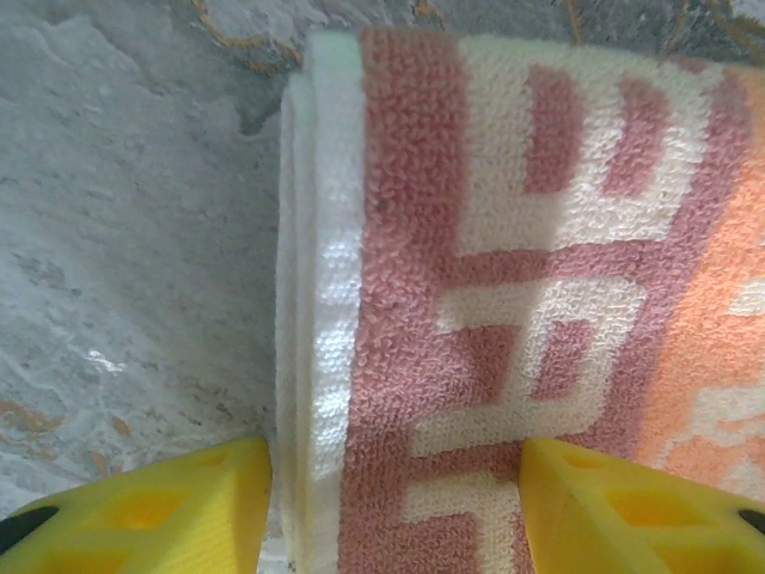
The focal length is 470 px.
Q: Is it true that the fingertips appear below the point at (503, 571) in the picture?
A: no
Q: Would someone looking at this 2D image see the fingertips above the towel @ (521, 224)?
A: no
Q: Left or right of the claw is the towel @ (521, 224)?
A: right
